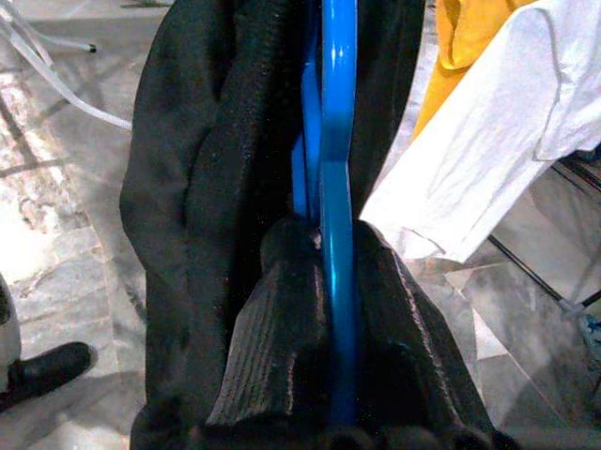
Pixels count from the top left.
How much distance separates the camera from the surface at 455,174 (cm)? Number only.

70.6

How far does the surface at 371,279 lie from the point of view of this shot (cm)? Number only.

6.7

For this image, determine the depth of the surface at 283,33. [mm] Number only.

85

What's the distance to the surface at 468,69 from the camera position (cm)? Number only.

58.8

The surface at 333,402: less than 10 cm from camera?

Yes.

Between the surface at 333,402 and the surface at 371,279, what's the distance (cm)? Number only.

2.1

